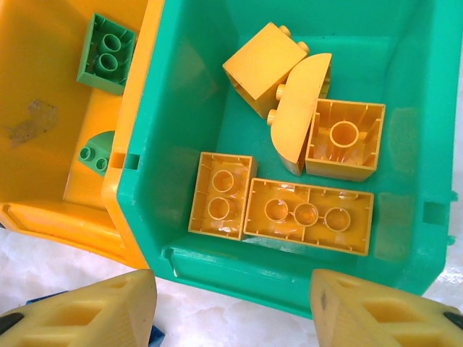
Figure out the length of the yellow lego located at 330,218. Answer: 6.4 cm
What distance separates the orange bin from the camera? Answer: 21.8 cm
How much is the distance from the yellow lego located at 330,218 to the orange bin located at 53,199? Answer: 20.1 cm
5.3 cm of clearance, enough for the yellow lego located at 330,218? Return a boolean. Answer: true
